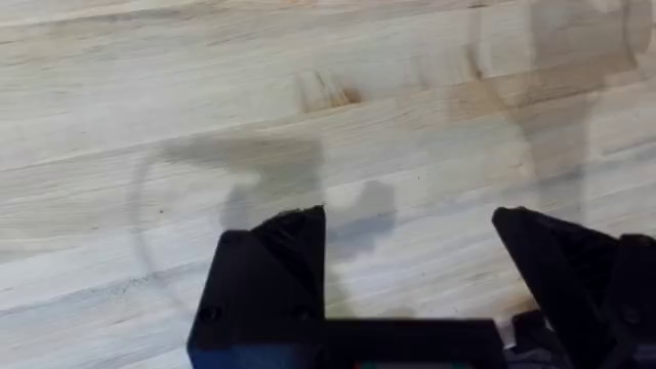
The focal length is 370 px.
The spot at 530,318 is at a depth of 49 cm.
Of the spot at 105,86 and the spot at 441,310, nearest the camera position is the spot at 105,86.
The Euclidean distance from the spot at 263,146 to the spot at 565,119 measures 41 cm.
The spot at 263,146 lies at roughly 43 cm from the camera.
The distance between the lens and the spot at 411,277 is 47 cm.
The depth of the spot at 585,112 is 51 cm.
